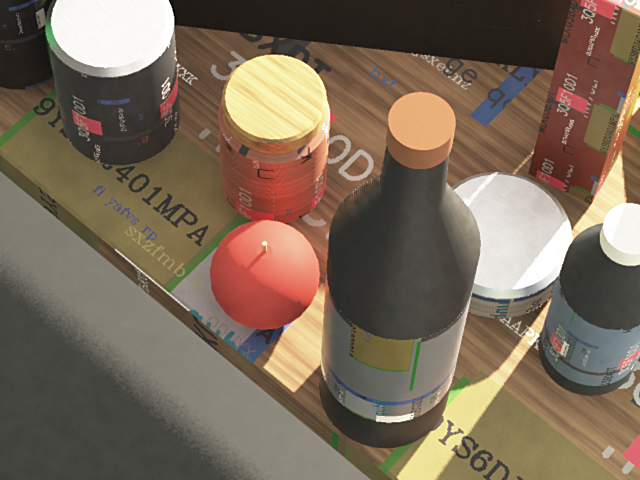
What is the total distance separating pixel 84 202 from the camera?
115.4cm

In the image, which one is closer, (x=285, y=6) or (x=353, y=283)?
(x=353, y=283)

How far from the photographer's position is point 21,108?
118.4 centimetres

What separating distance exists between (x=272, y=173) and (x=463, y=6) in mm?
171

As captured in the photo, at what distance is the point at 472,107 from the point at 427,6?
74mm

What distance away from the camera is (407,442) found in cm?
108.3

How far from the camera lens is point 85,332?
199.2cm

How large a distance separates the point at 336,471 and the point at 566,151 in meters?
0.861

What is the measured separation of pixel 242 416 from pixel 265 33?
80.7 centimetres

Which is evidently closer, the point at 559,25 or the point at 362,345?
the point at 362,345

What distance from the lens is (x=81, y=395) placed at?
6.427 ft

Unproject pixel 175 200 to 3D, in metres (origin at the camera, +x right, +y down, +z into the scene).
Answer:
(-0.089, -0.024, 1.157)

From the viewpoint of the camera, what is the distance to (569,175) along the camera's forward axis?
1148 millimetres

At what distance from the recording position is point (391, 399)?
3.347ft

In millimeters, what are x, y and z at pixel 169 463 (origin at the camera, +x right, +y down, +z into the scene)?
(-154, 229, 1927)

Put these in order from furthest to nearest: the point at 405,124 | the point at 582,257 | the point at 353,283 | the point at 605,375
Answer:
the point at 605,375, the point at 582,257, the point at 353,283, the point at 405,124

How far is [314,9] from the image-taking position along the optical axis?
1.181 meters
